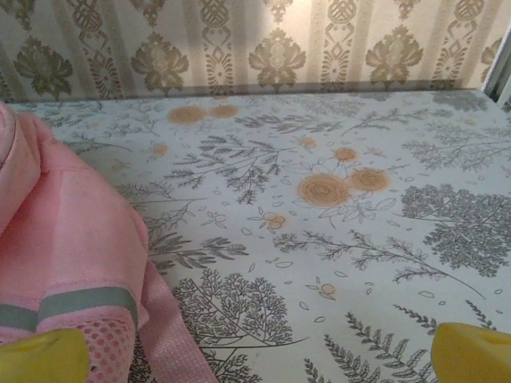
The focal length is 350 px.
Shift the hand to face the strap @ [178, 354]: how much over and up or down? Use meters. Left 0.042 m and down 0.075 m.
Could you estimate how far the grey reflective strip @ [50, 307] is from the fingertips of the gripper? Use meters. 0.089 m.
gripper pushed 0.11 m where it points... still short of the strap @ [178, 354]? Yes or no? No.
